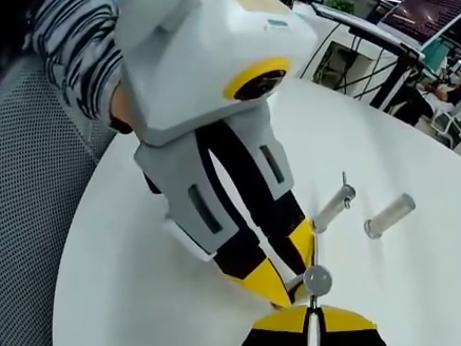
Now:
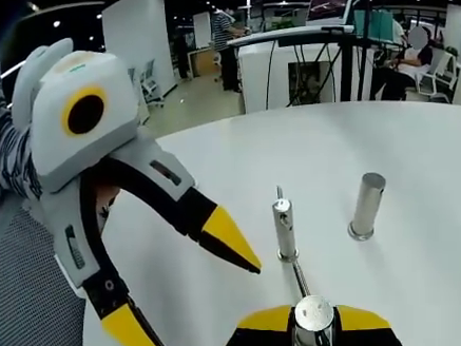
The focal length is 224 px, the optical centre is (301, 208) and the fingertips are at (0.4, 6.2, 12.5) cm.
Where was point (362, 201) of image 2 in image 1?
[390, 210]
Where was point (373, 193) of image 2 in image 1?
[404, 209]
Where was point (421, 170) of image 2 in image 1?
[423, 202]
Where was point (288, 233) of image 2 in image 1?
[336, 212]
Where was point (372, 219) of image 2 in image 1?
[388, 226]
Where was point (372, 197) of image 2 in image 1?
[401, 212]
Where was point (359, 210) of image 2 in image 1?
[382, 215]
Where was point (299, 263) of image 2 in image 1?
[323, 236]
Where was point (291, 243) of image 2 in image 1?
[331, 219]
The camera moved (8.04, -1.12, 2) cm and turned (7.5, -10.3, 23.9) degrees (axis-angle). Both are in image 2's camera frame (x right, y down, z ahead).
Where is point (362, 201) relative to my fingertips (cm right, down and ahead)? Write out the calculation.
In image 1: (390, 210)
Lens distortion: too large to triangulate
Depth by eye ≈ 18.6 cm
Right of the camera = (x - centre x) · depth / focal length = (362 - 301) · 18.6 / 224 = 5.1 cm
Down from the camera = (y - centre y) · depth / focal length = (201 - 208) · 18.6 / 224 = -0.6 cm
Offset = (right, down, depth) - fingertips = (5.1, -0.6, 18.6) - (0.4, 6.2, 12.5) = (4.7, -6.8, 6.1) cm
Between the fingers? no
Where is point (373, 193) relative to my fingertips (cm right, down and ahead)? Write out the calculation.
In image 1: (404, 209)
Lens distortion: too large to triangulate
Depth by eye ≈ 17.2 cm
Right of the camera ≈ 5.8 cm
Down from the camera ≈ -1.2 cm
Offset = (right, down, depth) - fingertips = (5.8, -1.2, 17.2) - (0.4, 6.2, 12.5) = (5.4, -7.4, 4.7) cm
Between the fingers? no
